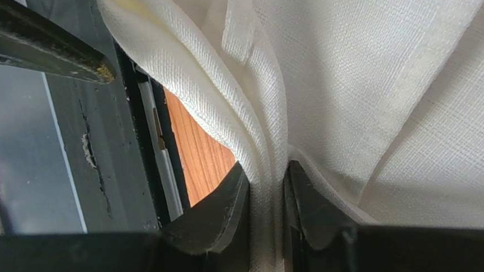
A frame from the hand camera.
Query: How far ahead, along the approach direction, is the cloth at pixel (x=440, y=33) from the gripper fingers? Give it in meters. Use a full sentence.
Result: To be level with the cloth at pixel (x=440, y=33), the gripper must still advance 0.007 meters.
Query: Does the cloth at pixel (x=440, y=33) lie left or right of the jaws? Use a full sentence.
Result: Relative to the end effector, the cloth at pixel (x=440, y=33) falls on the right.
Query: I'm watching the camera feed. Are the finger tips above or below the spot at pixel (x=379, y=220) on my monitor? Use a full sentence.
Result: In the image, the finger tips are above the spot at pixel (x=379, y=220).
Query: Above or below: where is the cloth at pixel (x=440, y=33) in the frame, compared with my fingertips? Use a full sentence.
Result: In the frame, the cloth at pixel (x=440, y=33) is above the fingertips.
